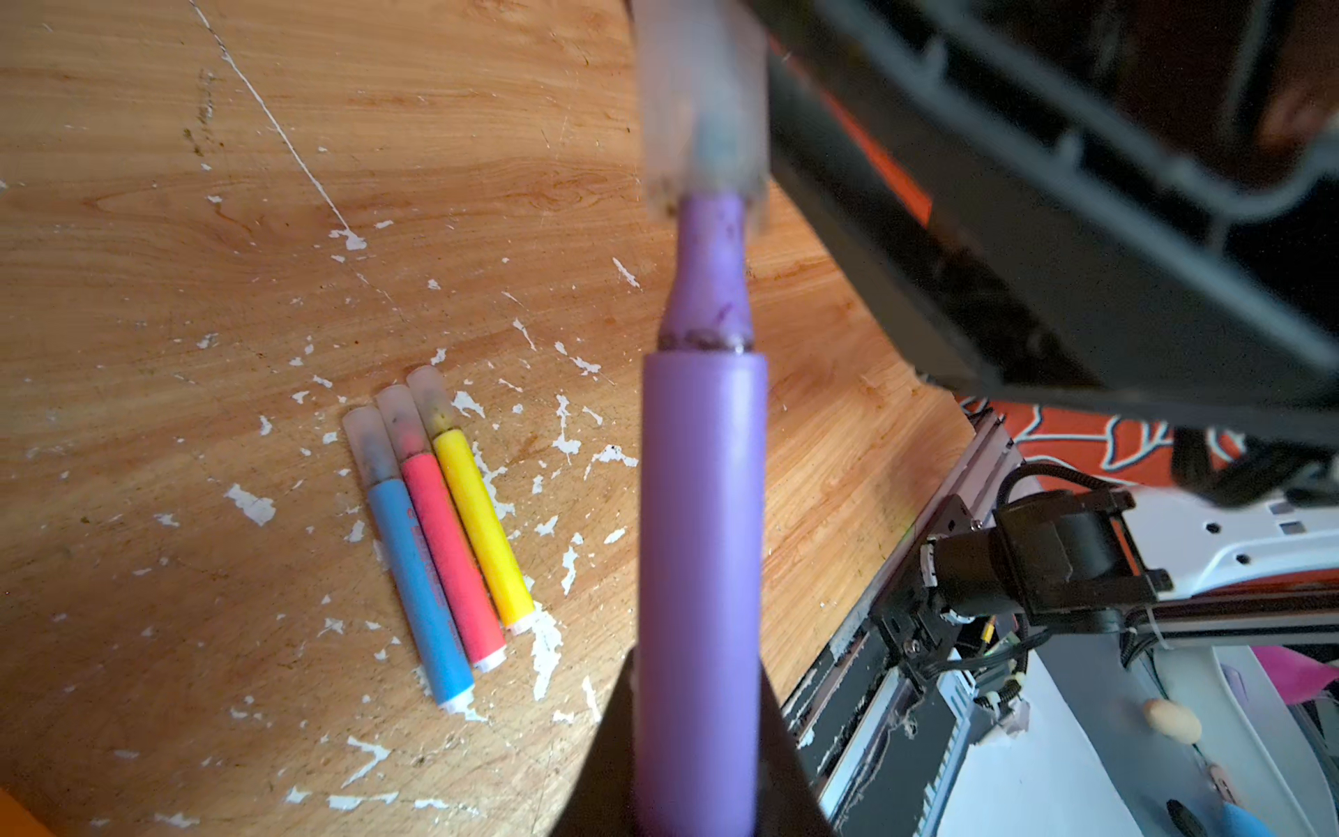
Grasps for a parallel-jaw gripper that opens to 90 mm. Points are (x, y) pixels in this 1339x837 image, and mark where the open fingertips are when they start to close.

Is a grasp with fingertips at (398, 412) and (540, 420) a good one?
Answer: No

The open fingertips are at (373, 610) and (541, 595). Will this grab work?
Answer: Yes

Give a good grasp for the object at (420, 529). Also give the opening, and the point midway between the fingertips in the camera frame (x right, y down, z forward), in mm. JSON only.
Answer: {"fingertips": [[356, 559], [508, 496]], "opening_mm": 70, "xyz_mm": [-117, 55, 228]}

